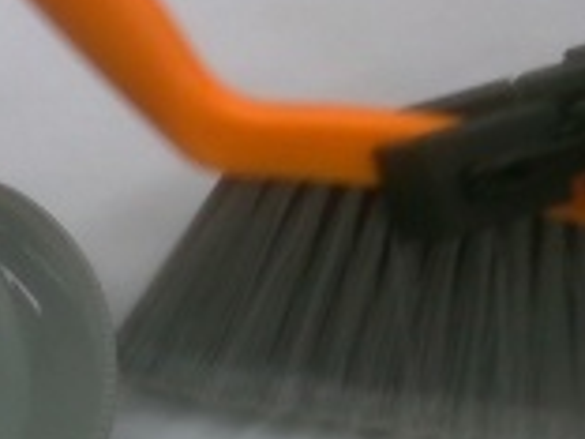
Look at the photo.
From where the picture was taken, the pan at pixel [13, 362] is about 21 cm away.
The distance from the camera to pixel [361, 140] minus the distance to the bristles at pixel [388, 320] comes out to -4 cm.
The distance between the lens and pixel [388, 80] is 38 cm.
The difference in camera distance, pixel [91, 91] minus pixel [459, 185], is 14 cm.
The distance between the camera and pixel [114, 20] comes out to 17 cm.
